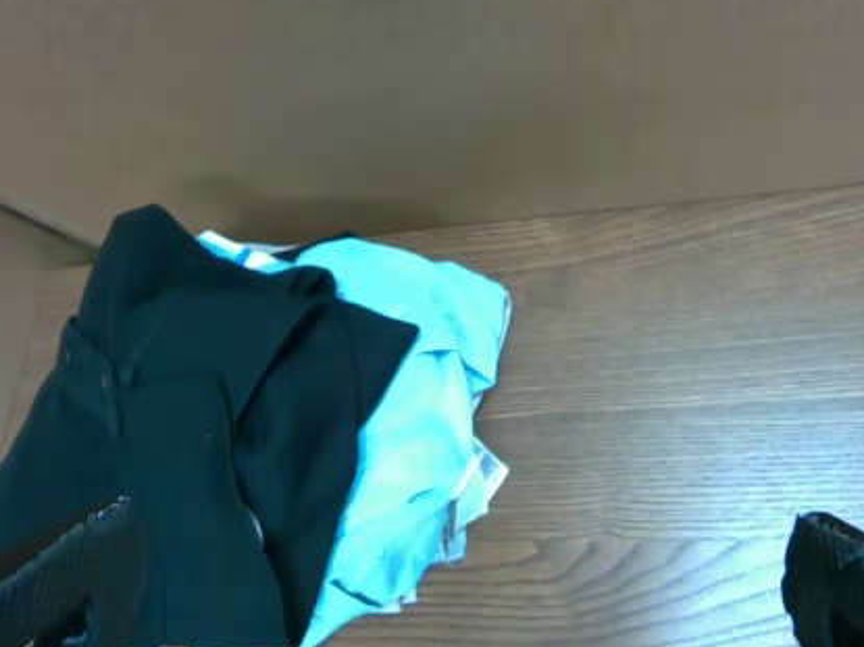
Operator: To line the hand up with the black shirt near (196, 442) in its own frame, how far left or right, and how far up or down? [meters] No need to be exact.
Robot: Move 0.12 meters left and 0.12 meters down.
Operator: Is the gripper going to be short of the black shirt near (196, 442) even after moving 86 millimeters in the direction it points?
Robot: Yes
